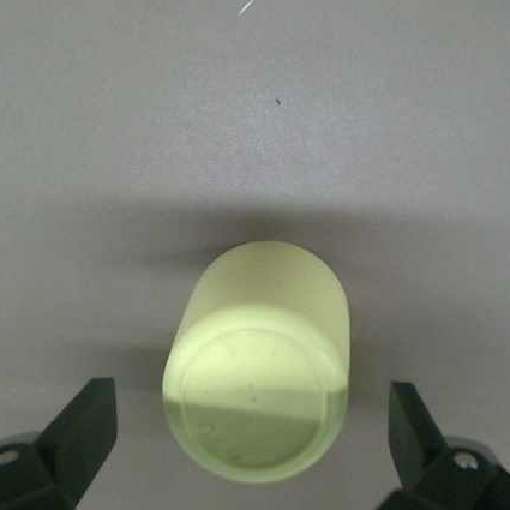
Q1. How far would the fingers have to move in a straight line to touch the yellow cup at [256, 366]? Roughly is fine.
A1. 3 centimeters.

